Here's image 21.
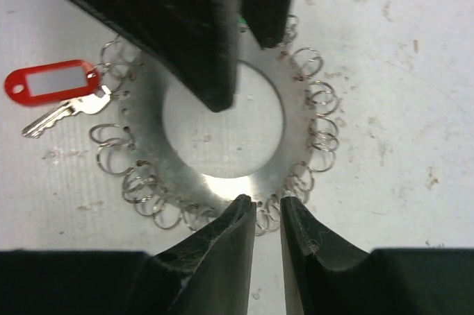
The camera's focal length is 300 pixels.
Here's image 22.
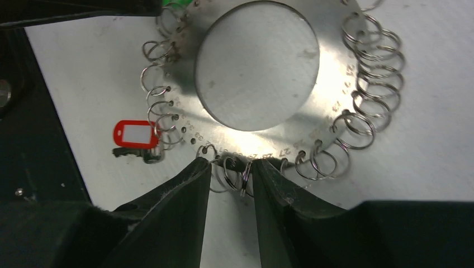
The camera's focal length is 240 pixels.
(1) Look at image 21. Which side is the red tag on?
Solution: left
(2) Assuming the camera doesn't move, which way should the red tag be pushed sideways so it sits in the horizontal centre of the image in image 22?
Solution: right
